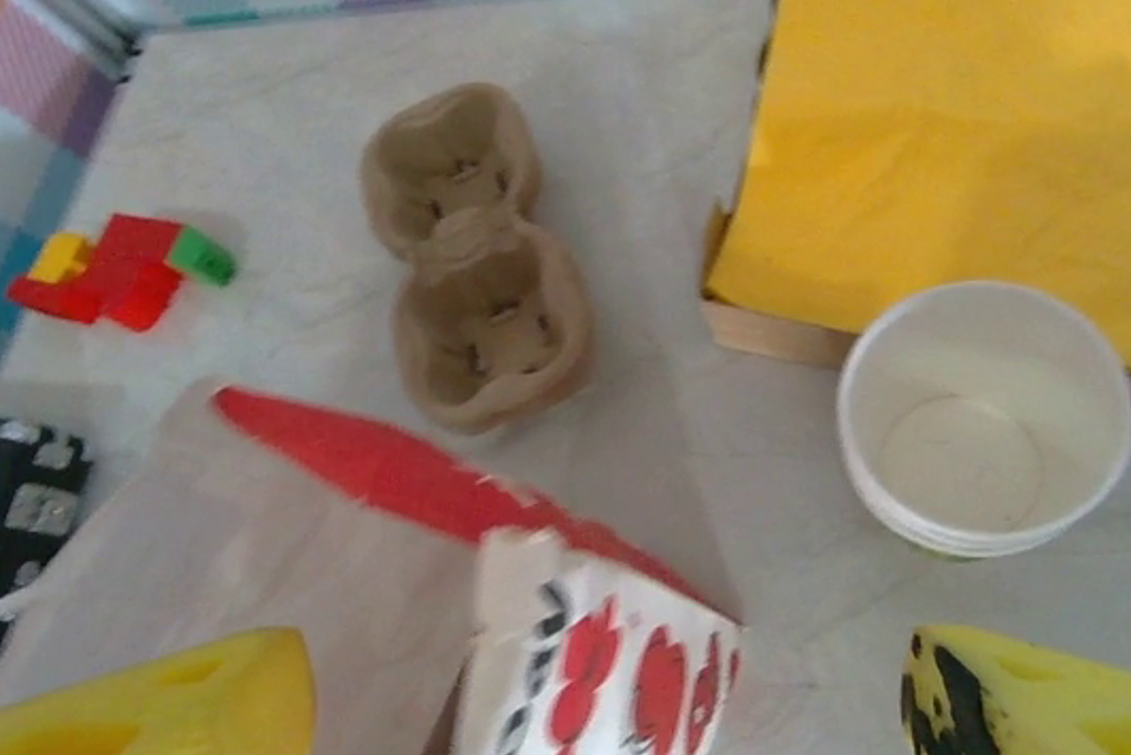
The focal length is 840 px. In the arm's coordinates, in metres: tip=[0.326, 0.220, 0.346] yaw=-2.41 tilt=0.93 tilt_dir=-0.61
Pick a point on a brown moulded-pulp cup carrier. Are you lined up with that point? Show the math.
Brown moulded-pulp cup carrier: at (490, 309)
Going straight down, the gripper lands at: (817, 725)
Offset right in the image ≈ -0.160 m
Offset up in the image ≈ 0.224 m
Image right, in the arm's axes = (cos(yaw), sin(yaw)) = (cos(-2.41), sin(-2.41)) = (-0.744, -0.668)
Image up, in the arm's axes = (-sin(yaw), cos(yaw)) = (0.668, -0.744)
Move = offset right · image right + offset up · image up = -0.160 · (-0.744, -0.668) + 0.224 · (0.668, -0.744) = (0.269, -0.060) m
Goal = tip + move = (0.326, 0.220) + (0.269, -0.060) = (0.595, 0.160) m
Length of the move = √(0.269² + (-0.060)²) = 0.276 m
Lined up (within 0.02 m)? 0.276 ≥ 0.02, so no
